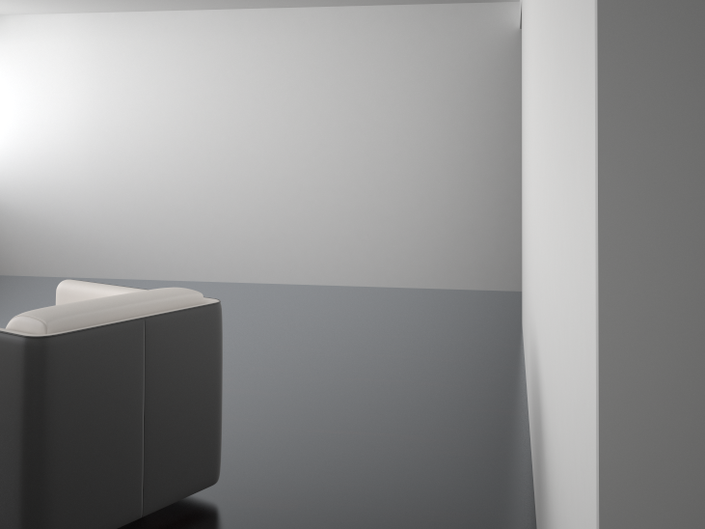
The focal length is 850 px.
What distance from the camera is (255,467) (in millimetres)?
3319

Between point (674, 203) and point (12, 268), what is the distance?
8260 millimetres

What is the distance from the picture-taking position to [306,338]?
5535 mm

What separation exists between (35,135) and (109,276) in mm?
1528

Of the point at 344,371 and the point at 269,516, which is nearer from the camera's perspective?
the point at 269,516

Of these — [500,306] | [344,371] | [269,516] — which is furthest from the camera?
[500,306]

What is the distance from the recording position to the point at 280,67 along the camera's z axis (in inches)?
297

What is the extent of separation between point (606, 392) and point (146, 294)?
2188 millimetres

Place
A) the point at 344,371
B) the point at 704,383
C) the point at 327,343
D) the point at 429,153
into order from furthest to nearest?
the point at 429,153 → the point at 327,343 → the point at 344,371 → the point at 704,383

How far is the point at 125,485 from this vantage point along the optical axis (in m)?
2.69

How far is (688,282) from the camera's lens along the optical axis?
31.9 inches

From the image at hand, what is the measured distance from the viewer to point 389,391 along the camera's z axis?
4.33 meters

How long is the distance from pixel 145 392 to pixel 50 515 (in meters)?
0.42

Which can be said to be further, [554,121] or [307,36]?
[307,36]

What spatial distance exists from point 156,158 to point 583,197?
23.9ft

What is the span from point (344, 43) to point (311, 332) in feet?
9.65

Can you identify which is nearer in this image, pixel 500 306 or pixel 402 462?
pixel 402 462

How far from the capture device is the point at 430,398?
4.22m

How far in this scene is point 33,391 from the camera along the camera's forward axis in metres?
2.42

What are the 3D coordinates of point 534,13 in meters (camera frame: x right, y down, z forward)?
(0.61, -0.83, 2.74)

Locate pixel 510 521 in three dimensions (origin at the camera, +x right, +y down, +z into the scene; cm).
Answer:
(50, 81, 285)

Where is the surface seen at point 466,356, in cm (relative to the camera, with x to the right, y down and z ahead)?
(66, 52, 506)

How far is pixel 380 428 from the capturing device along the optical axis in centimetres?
377
